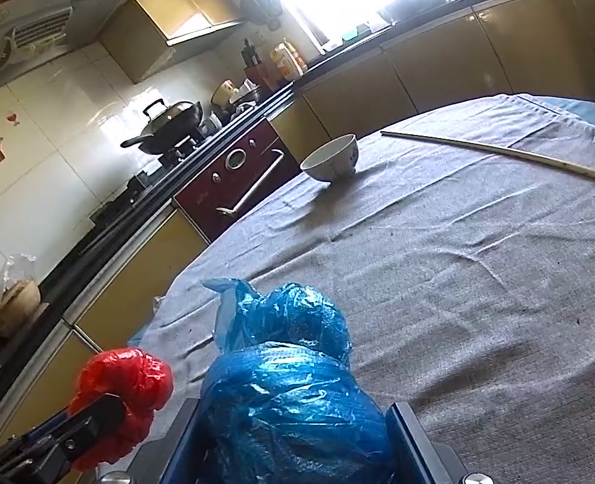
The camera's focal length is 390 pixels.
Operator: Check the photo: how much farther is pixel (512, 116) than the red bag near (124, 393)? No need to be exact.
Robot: 33 centimeters.
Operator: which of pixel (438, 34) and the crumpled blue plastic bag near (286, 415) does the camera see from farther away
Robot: Pixel (438, 34).
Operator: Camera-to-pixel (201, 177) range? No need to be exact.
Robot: 106 centimeters.
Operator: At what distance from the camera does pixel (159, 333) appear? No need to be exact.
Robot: 62 centimeters.
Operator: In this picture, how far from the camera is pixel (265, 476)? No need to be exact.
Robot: 9 centimeters.
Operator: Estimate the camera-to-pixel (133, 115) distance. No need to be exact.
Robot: 163 centimeters.
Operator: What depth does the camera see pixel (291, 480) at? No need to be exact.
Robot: 8 centimeters.
